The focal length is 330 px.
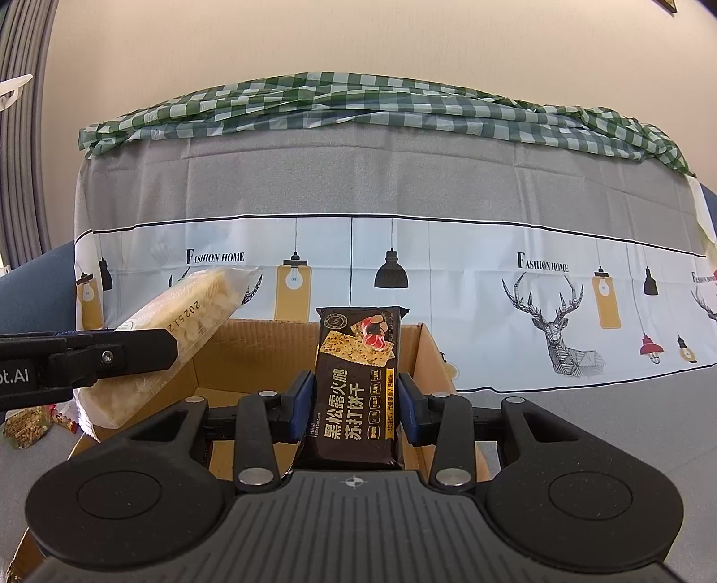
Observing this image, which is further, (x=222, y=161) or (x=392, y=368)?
(x=222, y=161)

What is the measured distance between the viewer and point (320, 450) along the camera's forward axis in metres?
0.12

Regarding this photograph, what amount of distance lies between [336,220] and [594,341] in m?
0.54

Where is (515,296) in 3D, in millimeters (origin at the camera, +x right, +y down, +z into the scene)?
(289, -9, 558)

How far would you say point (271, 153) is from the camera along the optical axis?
0.56m

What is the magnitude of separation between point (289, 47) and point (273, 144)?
1.064 feet

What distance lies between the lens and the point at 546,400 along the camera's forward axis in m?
0.42

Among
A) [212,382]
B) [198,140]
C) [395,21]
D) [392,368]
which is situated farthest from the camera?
[395,21]

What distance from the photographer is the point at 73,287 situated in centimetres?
46.4

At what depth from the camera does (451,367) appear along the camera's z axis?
50.8cm

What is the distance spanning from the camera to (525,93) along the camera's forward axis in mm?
654

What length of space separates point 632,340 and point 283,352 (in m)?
0.66

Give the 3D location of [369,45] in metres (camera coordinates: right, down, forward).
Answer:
(0.032, -0.608, 0.624)

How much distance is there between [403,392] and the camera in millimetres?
119

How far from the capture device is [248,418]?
81 millimetres

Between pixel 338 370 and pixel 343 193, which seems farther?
pixel 343 193

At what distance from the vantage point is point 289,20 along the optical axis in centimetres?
59.1

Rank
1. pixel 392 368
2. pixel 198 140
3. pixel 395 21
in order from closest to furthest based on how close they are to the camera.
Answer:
pixel 392 368, pixel 198 140, pixel 395 21

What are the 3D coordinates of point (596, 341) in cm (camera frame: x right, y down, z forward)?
(45.8, 7.7, 51.4)

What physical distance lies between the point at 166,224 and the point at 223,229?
0.13m

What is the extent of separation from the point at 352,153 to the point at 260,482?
1.932 ft

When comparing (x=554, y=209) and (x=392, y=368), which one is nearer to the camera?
(x=392, y=368)

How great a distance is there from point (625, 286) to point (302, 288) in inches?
26.83
